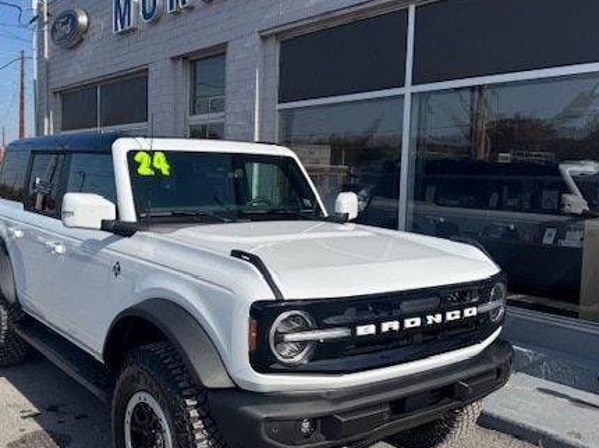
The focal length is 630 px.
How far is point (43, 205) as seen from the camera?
452 cm

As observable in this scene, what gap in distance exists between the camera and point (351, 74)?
7.44 metres

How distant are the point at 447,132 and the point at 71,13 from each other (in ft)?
31.1

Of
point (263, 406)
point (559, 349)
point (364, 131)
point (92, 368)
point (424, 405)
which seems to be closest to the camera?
point (263, 406)

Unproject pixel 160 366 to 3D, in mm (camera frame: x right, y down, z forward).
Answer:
(-633, 651, 2836)

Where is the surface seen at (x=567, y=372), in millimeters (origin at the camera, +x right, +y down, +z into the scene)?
(2067, 1149, 5095)

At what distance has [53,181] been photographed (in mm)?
4475

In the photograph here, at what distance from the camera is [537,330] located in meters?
5.63

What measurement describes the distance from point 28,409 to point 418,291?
295cm

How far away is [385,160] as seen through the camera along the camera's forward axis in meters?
7.17

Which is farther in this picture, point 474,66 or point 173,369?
point 474,66

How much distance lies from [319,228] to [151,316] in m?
1.30

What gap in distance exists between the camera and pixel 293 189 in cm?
451

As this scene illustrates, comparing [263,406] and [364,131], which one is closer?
[263,406]

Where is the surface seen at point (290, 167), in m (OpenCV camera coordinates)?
(-0.07, -0.41, 4.62)

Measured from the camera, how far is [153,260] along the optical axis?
3101mm

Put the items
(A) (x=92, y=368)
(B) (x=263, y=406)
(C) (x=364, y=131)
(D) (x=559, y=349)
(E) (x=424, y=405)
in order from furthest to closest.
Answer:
(C) (x=364, y=131) → (D) (x=559, y=349) → (A) (x=92, y=368) → (E) (x=424, y=405) → (B) (x=263, y=406)

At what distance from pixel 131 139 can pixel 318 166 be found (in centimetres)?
439

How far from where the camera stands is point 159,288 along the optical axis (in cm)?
301

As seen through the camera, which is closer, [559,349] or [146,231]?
[146,231]

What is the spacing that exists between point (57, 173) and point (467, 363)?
305cm

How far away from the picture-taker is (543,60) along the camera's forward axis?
569 centimetres

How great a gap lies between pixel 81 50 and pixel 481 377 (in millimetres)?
12023
